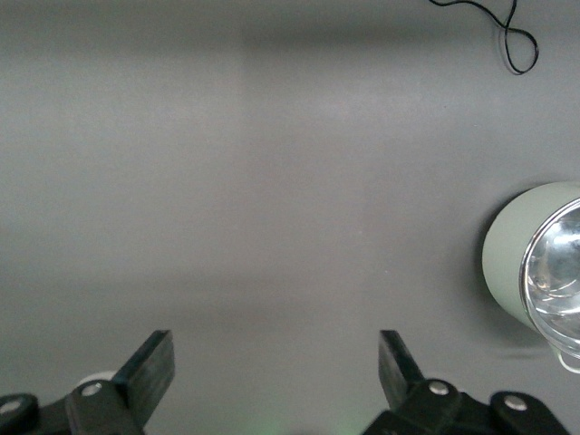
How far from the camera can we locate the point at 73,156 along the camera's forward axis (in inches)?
24.61

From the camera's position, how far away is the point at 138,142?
615 mm

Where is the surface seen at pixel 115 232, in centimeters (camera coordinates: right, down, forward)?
(-32.6, 2.5, 64.3)

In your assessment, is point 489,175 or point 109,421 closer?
point 109,421

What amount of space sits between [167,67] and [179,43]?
46 mm

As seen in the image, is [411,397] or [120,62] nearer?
[411,397]

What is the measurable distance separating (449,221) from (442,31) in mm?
311

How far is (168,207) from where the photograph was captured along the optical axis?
0.630 m

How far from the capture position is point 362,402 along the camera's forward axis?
2.187 feet

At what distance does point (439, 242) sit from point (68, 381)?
30.17 inches

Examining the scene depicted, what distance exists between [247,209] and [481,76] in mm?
446

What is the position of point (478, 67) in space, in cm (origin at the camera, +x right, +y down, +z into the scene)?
(30.2, -24.5, 56.3)

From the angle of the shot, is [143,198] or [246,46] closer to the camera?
[246,46]

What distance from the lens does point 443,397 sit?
0.328 ft

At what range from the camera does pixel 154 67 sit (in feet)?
1.947

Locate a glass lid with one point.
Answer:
(557, 272)

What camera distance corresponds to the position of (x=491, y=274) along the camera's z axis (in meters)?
0.564

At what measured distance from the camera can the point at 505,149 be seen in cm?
58.1
